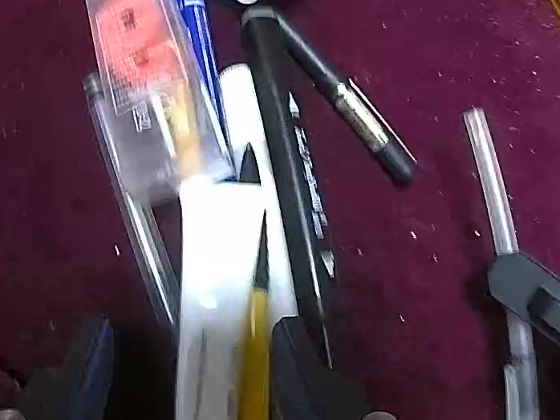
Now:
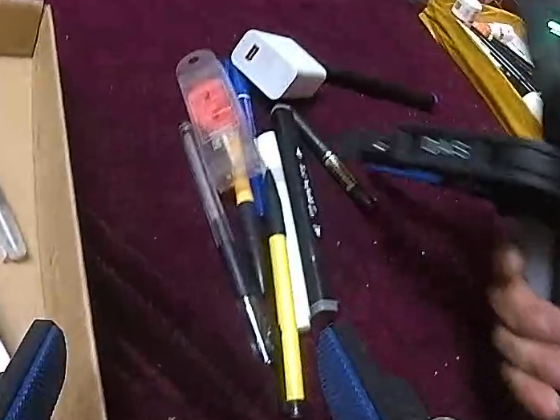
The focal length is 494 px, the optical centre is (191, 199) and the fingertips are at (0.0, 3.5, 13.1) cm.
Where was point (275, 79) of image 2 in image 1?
out of view
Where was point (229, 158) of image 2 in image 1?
[166, 146]
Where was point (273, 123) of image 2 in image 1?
[246, 47]
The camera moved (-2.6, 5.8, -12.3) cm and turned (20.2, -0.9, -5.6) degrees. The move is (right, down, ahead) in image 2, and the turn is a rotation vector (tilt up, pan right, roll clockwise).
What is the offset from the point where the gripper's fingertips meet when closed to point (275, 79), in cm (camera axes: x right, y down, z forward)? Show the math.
In image 1: out of view, so can't triangulate
Depth ≈ 31.0 cm
Right of the camera ≈ 5.4 cm
Down from the camera ≈ -7.8 cm
From the fingertips = (right, down, depth) − fingertips = (5.4, -7.8, 31.0) − (0.0, 3.5, 13.1) = (5.4, -11.3, 17.9) cm
If I closed now, would that point be between the fingertips? no
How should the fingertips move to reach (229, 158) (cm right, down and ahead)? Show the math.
In image 1: (166, 146)
Lens distortion: small
Corrected for the turn = (166, 146) rotated by (-20.2, 0.9, 5.6) degrees = (170, 321)
Shift in y = 321 − 158 = 163 px
Pixels from centre = 321 − 199 = 122 px
Depth = (focal length × move down − pixels from centre × move ahead) / shift = (494 × 5.8 − 122 × (-12.3)) / 163 = (2865.2 − (-1500.6)) / 163 = 4365.8 / 163 = 26.8 cm
Right of the camera = (x − centre x) × depth / focal length = (229 − 191) × 26.8 / 494 = 2.1 cm
Down from the camera = (y − centre y) × depth / focal length = (158 − 199) × 26.8 / 494 = -2.2 cm
From the fingertips = (right, down, depth) − fingertips = (2.1, -2.2, 26.8) − (0.0, 3.5, 13.1) = (2.1, -5.7, 13.7) cm
If I closed now, would that point be between the fingertips? no
